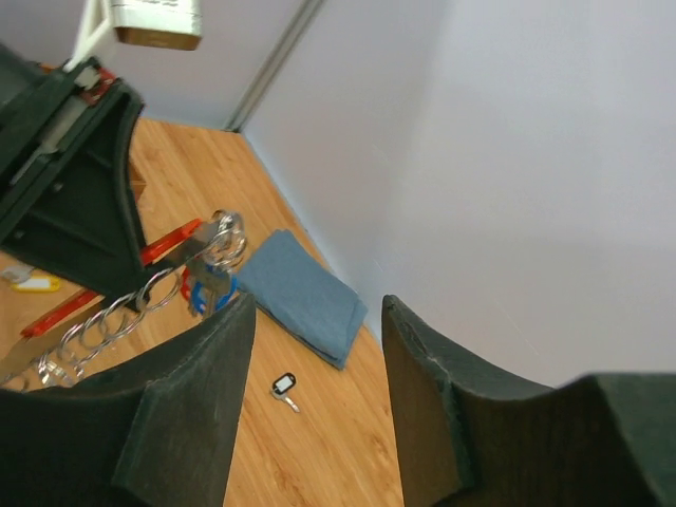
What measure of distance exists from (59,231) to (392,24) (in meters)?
0.748

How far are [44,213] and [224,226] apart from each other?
0.086 metres

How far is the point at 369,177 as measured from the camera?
2.748 feet

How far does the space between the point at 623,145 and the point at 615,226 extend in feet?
0.381

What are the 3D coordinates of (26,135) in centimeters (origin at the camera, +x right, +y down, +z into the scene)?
(-13.8, -5.2, 18.3)

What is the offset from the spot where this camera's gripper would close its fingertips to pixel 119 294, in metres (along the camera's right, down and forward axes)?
(-0.111, 0.004, 0.074)

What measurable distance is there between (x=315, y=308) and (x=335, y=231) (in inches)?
8.57

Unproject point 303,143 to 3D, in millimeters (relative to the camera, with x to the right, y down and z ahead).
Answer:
(-70, -244, 930)

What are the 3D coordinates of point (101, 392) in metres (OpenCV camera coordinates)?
(-0.036, 0.022, 0.064)

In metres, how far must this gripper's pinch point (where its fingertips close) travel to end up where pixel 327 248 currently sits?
0.767

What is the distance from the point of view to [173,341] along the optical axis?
0.098m

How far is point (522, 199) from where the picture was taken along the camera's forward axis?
66.7 centimetres

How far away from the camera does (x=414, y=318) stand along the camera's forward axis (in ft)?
0.389

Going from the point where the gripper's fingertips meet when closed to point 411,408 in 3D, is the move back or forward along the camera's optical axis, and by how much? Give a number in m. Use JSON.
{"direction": "back", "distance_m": 0.059}

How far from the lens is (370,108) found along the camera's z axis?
32.30 inches

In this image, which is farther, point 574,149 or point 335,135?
point 335,135

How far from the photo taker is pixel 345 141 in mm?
861

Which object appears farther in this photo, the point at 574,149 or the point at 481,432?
the point at 574,149

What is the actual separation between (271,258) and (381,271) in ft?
0.747

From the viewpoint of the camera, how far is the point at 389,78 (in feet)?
2.587

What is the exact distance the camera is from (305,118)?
92.0 cm

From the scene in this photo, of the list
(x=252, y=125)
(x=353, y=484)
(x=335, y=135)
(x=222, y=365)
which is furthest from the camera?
(x=252, y=125)

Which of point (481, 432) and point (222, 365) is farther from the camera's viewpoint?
point (222, 365)

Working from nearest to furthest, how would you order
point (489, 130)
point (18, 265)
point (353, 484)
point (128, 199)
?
point (128, 199), point (18, 265), point (353, 484), point (489, 130)

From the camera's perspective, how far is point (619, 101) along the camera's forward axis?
577 millimetres

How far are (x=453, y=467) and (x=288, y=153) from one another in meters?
0.943

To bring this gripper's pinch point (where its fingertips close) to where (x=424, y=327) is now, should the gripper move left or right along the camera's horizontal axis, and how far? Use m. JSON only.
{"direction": "right", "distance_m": 0.030}
